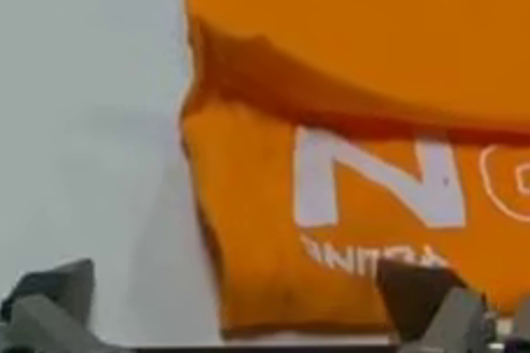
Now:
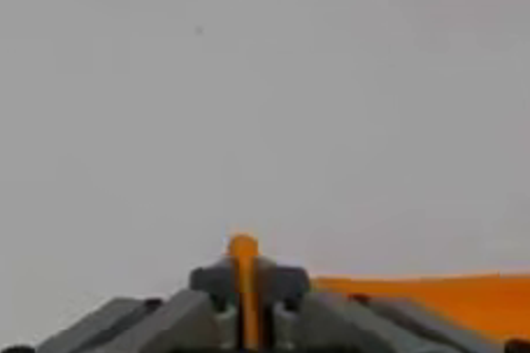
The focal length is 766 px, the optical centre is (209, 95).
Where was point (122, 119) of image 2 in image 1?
out of view
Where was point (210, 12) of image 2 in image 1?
out of view
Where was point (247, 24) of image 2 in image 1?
out of view
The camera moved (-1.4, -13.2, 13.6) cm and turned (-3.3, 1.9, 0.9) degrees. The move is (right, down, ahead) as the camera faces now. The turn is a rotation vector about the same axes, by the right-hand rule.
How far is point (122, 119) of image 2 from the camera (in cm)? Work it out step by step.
In image 1: out of view, so can't triangulate
Depth ≈ 29.3 cm
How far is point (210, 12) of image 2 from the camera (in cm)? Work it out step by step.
In image 1: out of view, so can't triangulate
Depth ≈ 35.3 cm
